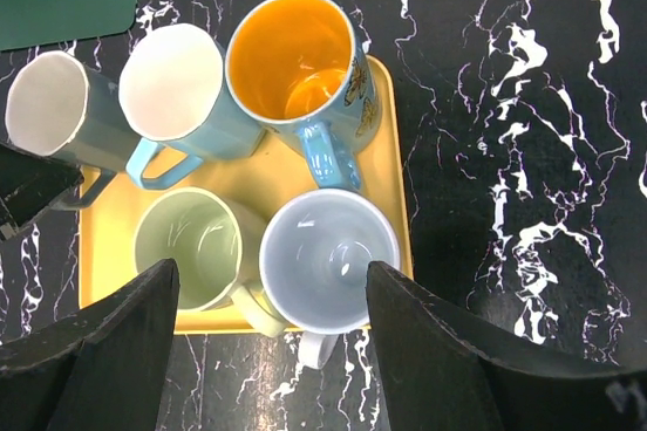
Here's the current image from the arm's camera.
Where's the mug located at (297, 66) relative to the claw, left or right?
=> right
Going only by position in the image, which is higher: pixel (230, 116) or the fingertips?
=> pixel (230, 116)
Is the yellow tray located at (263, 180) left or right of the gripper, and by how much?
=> left: 0.9 cm
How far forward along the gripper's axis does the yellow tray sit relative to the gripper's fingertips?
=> 19.7 cm
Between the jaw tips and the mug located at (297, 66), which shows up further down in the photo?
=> the jaw tips
